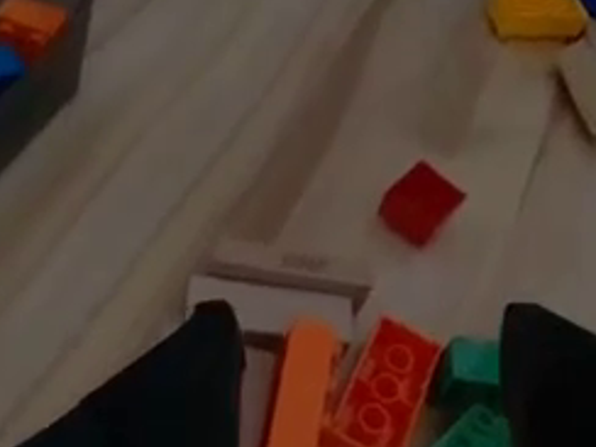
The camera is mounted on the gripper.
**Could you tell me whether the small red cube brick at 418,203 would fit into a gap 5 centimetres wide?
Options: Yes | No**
Yes

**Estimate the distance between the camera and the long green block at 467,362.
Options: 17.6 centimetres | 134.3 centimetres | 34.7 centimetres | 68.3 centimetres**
34.7 centimetres

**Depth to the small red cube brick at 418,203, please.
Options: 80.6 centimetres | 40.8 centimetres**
40.8 centimetres

